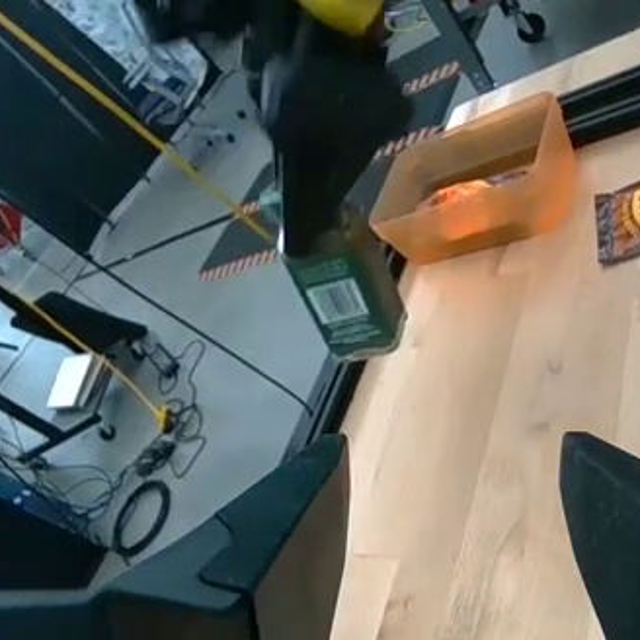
1. Report the distance the small green jar at x=344, y=293 lies ahead of the fingertips along the gripper's heading.
[A] 106.2 cm
[B] 23.5 cm
[C] 50.0 cm
[D] 225.7 cm
B
2. What's the left-right separation from the fingertips to the small green jar at x=344, y=293?
[A] right: 3.5 cm
[B] left: 3.5 cm
B
